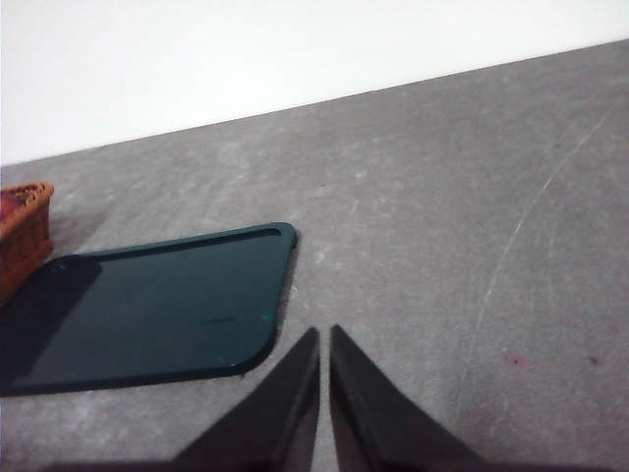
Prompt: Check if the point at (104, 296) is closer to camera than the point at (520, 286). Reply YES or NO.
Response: NO.

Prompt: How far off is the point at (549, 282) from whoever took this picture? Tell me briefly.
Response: I'd estimate 27.9 cm.

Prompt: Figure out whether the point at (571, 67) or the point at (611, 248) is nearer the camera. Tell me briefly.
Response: The nearer one is the point at (611, 248).

